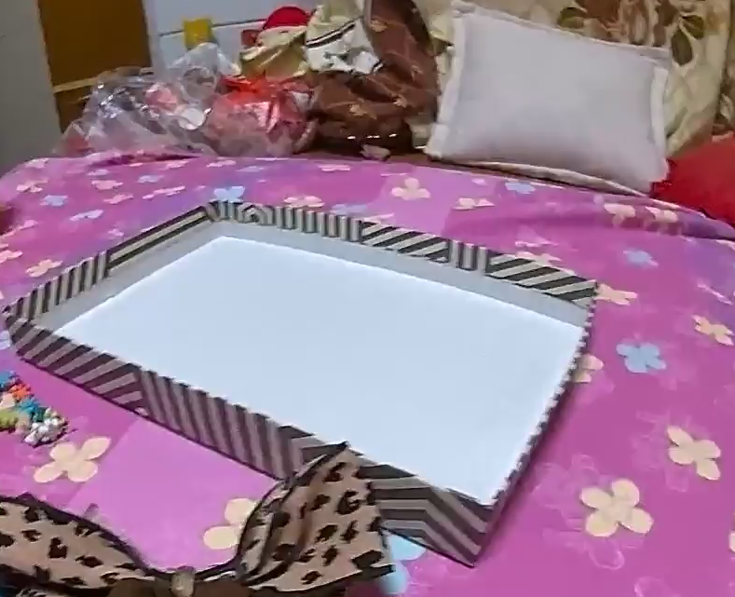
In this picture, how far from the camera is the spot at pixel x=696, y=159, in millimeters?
About 841mm
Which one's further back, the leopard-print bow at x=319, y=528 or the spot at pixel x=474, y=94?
The spot at pixel x=474, y=94
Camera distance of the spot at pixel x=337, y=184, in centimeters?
About 68.5cm
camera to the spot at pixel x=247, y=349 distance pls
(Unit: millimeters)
About 346mm
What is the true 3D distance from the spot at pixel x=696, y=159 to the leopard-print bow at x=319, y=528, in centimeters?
About 93.4cm
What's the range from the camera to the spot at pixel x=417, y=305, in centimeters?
About 39.8cm
